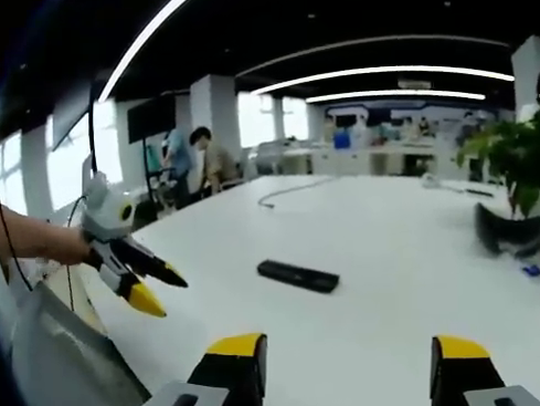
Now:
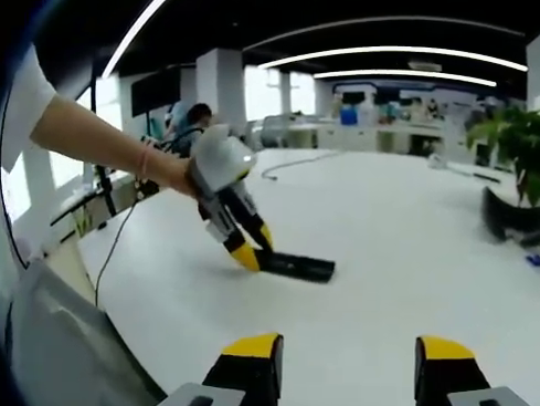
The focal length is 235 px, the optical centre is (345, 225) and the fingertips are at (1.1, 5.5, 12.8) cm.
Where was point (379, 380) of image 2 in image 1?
[383, 386]
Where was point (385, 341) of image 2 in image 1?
[388, 350]
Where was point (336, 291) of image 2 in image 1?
[338, 303]
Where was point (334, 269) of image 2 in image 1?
[337, 282]
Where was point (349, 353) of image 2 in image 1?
[353, 361]
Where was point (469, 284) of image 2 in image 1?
[467, 298]
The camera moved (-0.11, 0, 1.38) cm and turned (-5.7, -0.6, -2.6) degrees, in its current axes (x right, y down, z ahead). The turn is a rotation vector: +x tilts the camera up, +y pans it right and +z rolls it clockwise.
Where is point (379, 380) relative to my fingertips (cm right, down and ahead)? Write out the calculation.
Same point in image 1: (383, 386)
Lens distortion: too large to triangulate
Depth by eye ≈ 18.4 cm
Right of the camera ≈ 3.2 cm
Down from the camera ≈ 14.5 cm
From the fingertips = (right, down, depth) - fingertips = (3.2, 14.5, 18.4) - (1.1, 5.5, 12.8) = (2.1, 9.0, 5.6) cm
Would the fingertips close on that exact spot? no
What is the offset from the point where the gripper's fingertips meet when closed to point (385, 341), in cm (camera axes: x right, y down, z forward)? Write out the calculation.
Same point in image 1: (388, 350)
Lens distortion: too large to triangulate
Depth by eye ≈ 22.5 cm
Right of the camera ≈ 4.3 cm
Down from the camera ≈ 12.3 cm
From the fingertips = (right, down, depth) - fingertips = (4.3, 12.3, 22.5) - (1.1, 5.5, 12.8) = (3.2, 6.8, 9.7) cm
Would the fingertips close on that exact spot? no
